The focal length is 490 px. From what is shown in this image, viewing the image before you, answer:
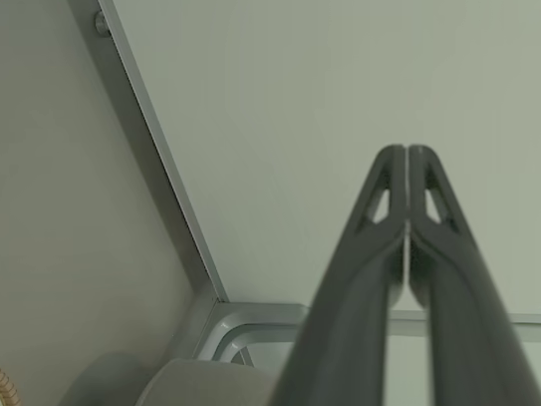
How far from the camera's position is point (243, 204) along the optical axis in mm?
838

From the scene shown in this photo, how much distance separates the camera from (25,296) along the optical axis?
2.248 ft

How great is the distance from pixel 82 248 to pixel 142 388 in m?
0.207

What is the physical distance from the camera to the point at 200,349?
0.984m

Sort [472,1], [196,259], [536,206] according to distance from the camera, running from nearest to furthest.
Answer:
[472,1] < [536,206] < [196,259]

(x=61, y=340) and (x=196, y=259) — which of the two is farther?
(x=196, y=259)

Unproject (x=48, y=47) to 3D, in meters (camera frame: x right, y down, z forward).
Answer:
(-0.280, -0.201, 0.681)

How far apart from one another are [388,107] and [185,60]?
0.281 metres

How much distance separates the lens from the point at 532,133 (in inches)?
23.36

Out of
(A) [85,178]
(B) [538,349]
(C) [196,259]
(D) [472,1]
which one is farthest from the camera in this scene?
(C) [196,259]

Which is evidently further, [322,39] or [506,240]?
[506,240]

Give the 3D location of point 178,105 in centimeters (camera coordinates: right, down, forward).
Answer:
(-12.8, -14.1, 73.7)

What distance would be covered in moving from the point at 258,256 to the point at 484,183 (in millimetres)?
425

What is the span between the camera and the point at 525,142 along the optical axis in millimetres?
605

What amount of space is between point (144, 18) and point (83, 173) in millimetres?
238

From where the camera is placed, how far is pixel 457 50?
0.552m

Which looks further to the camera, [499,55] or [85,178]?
[85,178]

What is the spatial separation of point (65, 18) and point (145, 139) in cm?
24.2

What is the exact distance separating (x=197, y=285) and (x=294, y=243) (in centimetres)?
29.3

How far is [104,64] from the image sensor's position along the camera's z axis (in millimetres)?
780

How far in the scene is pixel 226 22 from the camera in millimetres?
625

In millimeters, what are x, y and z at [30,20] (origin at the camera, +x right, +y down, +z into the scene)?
(-290, -225, 649)

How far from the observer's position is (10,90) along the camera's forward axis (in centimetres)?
63.6
